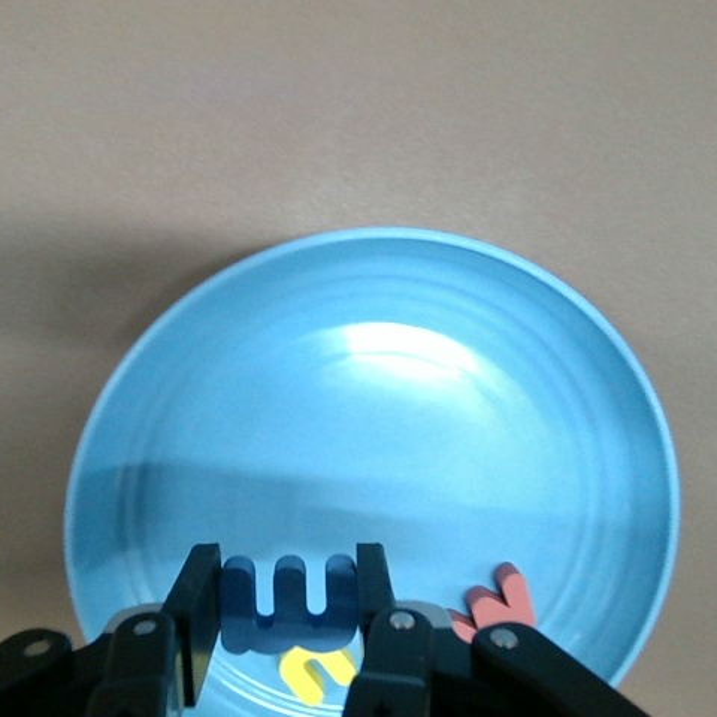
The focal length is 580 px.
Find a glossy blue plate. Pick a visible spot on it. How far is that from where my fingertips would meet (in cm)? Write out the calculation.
Where the fingertips would meet: at (288, 571), depth ≈ 16.4 cm
Glossy blue plate: at (407, 389), depth ≈ 20.1 cm
Ahead = object depth - fingertip depth = 20.1 - 16.4 = 3.7 cm
Right of the fingertips ≈ 3.9 cm
Down from the fingertips ≈ -5.0 cm
Straight-line distance = √(ahead² + right² + down²) = √(3.7² + 3.9² + (-5.0)²) = 7.3 cm
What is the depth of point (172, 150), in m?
0.186
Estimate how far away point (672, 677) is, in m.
0.230
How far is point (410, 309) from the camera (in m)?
0.194
